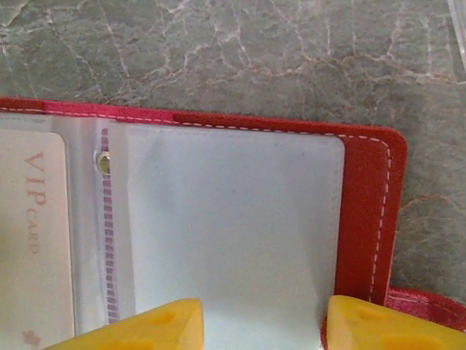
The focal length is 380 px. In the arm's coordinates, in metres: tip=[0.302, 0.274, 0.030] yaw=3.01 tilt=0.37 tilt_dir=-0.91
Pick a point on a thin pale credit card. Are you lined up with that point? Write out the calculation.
Thin pale credit card: at (10, 193)
Going straight down, the gripper lands at: (269, 301)
Error right in the picture: about -0.078 m
Error up in the picture: about 0.026 m
Picture right, in the arm's axes = (cos(yaw), sin(yaw)) = (cos(3.01), sin(3.01)) = (-0.991, 0.131)
Picture up, in the arm's axes = (-sin(yaw), cos(yaw)) = (-0.131, -0.991)
Move = error right * picture right + error up * picture up = -0.078 * (-0.991, 0.131) + 0.026 * (-0.131, -0.991) = (0.074, -0.036) m
Target = tip + move = (0.302, 0.274) + (0.074, -0.036) = (0.376, 0.238) m
Length of the move = sqrt(0.074^2 + (-0.036)^2) = 0.082 m
Lined up (within 0.02 m)? 0.082 >= 0.02, so no
